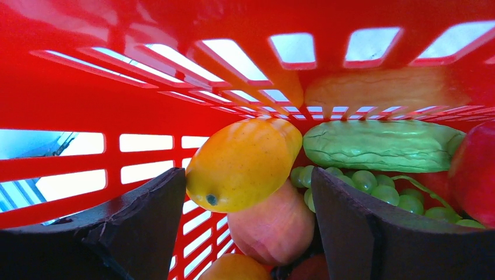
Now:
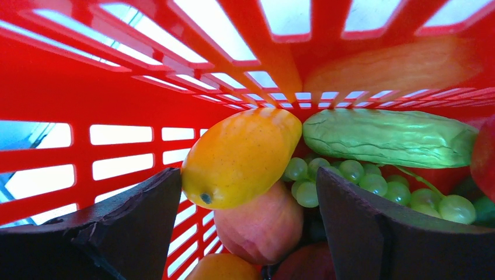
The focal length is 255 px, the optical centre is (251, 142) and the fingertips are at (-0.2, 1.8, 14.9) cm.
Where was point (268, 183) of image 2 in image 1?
[272, 188]
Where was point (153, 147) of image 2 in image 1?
[173, 154]
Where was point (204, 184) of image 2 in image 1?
[210, 185]
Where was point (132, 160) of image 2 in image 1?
[156, 166]
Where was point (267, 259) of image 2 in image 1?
[276, 260]
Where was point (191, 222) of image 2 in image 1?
[206, 226]
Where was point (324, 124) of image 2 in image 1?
[325, 136]
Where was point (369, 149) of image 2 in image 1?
[371, 157]
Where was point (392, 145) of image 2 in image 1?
[392, 152]
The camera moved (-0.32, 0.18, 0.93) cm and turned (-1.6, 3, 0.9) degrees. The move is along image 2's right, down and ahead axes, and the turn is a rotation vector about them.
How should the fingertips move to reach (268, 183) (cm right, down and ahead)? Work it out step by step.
In image 1: (272, 188)
Lens distortion: small
Corrected for the turn = (272, 188) rotated by (1.6, -3, -0.9) degrees = (259, 180)
Disparity in x = 259 − 268 = -9 px, too small to triangulate
Depth ≈ 14.8 cm
Right of the camera = (x − centre x) × depth / focal length = (268 − 251) × 14.8 / 255 = 1.0 cm
Down from the camera = (y − centre y) × depth / focal length = (183 − 142) × 14.8 / 255 = 2.4 cm
Offset = (right, down, depth) − fingertips = (1.0, 2.4, 14.8) − (-0.2, 1.8, 14.9) = (1.2, 0.6, -0.1) cm
Between the fingers? yes
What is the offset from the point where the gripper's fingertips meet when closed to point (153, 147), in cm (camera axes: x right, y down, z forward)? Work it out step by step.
In image 1: (173, 154)
Lens distortion: small
Corrected for the turn = (173, 154) rotated by (1.6, -3, -0.9) degrees = (158, 148)
Disparity in x = 158 − 153 = 5 px, too small to triangulate
Depth ≈ 14.7 cm
Right of the camera = (x − centre x) × depth / focal length = (153 − 251) × 14.7 / 255 = -5.6 cm
Down from the camera = (y − centre y) × depth / focal length = (147 − 142) × 14.7 / 255 = 0.3 cm
Offset = (right, down, depth) − fingertips = (-5.6, 0.3, 14.7) − (-0.2, 1.8, 14.9) = (-5.4, -1.5, -0.2) cm
Between the fingers? no
